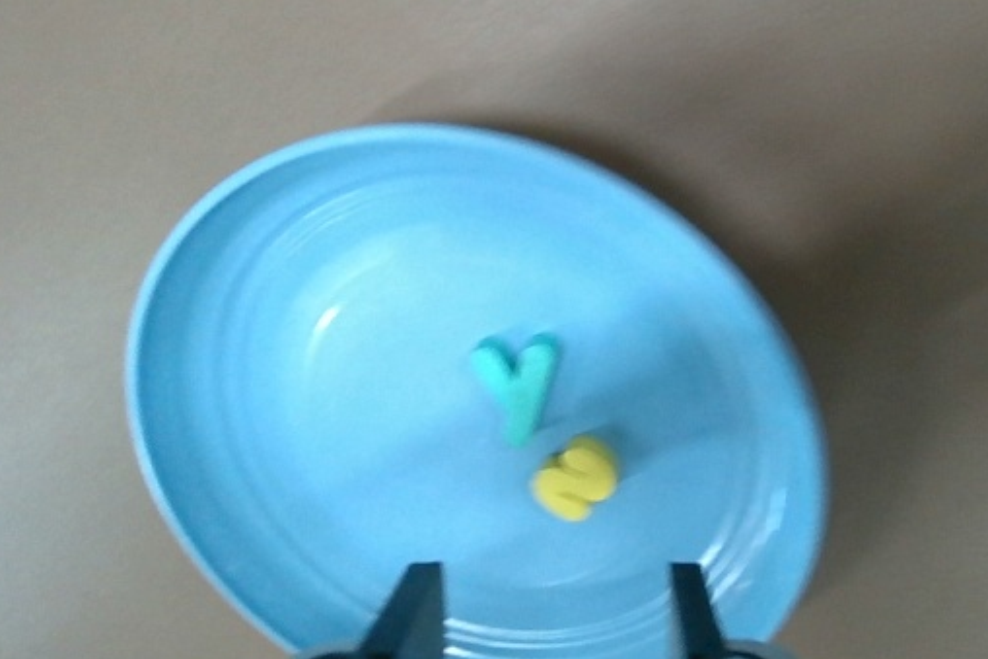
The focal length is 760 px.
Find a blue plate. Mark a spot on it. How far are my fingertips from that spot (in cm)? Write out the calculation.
Where the fingertips would meet: pixel (553, 602), depth ≈ 16.4 cm
Blue plate: pixel (325, 450), depth ≈ 23.4 cm
Forward = object depth - fingertip depth = 23.4 - 16.4 = 7.0 cm
Right of the fingertips ≈ -7.5 cm
Down from the fingertips ≈ -2.1 cm
Straight-line distance = √(forward² + right² + down²) = √(7.0² + (-7.5)² + (-2.1)²) = 10.5 cm
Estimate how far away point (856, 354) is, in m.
0.203
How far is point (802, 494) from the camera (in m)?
0.197
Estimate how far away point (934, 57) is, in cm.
17.3
